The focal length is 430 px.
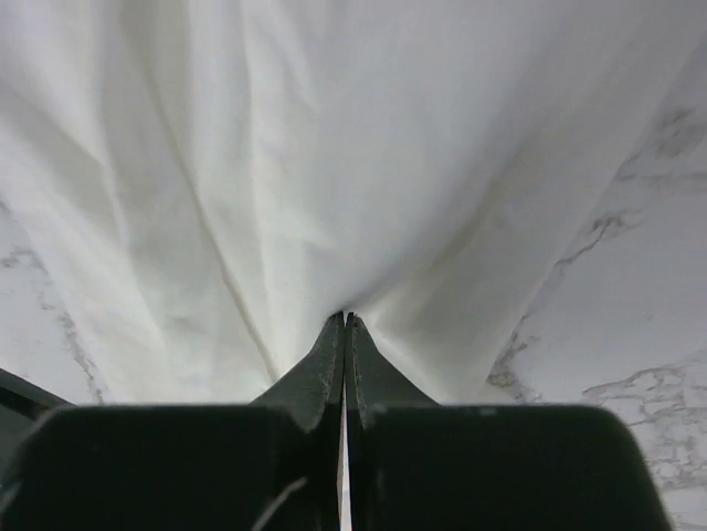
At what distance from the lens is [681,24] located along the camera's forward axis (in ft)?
0.344

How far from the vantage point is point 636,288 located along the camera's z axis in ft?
0.468

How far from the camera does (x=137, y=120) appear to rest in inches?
5.84

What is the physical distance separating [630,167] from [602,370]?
0.080m

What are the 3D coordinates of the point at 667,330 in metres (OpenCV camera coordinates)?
(0.110, 0.022, 0.148)

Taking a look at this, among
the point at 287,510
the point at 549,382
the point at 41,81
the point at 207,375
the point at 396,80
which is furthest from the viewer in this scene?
the point at 207,375

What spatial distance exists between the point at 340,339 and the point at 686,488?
0.178m

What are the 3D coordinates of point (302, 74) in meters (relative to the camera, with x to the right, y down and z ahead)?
(-0.015, -0.057, 0.127)

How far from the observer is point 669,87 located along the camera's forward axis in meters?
0.112

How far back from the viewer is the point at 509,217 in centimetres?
13.9

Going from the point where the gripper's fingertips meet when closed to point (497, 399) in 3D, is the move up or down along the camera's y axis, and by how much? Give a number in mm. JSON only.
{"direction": "down", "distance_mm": 36}

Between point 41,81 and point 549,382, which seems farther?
point 549,382

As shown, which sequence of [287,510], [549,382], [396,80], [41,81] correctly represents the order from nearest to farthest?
1. [287,510]
2. [396,80]
3. [41,81]
4. [549,382]

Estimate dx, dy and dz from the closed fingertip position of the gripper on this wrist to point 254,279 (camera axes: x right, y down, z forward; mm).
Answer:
(-37, -16, 23)

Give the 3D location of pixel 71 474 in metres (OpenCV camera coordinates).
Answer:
(-0.020, 0.015, 0.031)

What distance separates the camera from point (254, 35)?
125mm

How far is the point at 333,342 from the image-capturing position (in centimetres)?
11.7

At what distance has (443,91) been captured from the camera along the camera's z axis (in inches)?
4.81

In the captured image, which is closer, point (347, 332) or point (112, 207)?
point (347, 332)

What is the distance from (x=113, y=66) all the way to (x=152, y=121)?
0.020 metres

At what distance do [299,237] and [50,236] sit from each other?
11.3 centimetres

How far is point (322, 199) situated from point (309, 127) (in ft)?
0.078

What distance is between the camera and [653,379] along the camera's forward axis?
160mm

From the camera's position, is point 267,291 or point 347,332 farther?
point 267,291

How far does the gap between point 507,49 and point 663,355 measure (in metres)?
0.121

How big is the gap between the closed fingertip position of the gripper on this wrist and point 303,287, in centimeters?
2.6

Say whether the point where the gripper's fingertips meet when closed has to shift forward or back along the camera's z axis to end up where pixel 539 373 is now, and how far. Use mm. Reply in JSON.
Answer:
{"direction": "forward", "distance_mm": 22}
